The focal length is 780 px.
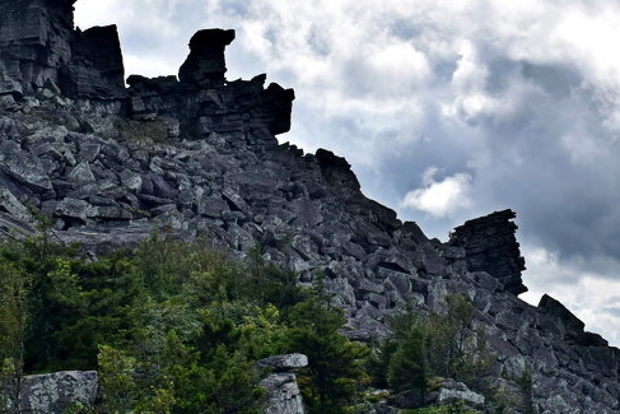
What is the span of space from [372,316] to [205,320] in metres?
47.0

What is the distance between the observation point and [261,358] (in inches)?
1281

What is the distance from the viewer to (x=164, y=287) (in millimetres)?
46874

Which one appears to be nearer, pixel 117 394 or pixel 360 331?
pixel 117 394

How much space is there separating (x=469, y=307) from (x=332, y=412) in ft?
123

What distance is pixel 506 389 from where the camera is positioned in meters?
53.3

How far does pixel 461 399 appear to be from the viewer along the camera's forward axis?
3987 cm

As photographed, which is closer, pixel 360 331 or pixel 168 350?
pixel 168 350

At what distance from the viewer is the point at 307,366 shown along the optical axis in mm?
33350

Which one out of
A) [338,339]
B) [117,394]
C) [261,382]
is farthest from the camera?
[338,339]

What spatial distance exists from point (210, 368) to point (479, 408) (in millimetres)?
19747

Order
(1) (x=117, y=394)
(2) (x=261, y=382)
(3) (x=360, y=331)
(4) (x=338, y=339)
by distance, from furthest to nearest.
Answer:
(3) (x=360, y=331), (4) (x=338, y=339), (2) (x=261, y=382), (1) (x=117, y=394)

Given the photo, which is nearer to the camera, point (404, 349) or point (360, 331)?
point (404, 349)

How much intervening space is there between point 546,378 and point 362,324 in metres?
22.5

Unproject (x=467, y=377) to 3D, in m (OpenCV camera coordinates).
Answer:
(10.07, 10.70, 48.97)

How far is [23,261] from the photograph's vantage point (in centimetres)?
3549

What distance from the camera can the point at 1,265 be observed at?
3546 cm

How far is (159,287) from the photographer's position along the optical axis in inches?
1861

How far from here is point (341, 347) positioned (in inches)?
1333

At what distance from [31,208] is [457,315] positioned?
42.7 metres

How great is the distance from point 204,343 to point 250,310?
8.31 metres

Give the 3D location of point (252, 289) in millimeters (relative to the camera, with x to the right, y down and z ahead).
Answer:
(-3096, 4682, 45375)

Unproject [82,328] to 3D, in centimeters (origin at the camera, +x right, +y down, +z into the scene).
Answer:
(-908, 485, 3298)
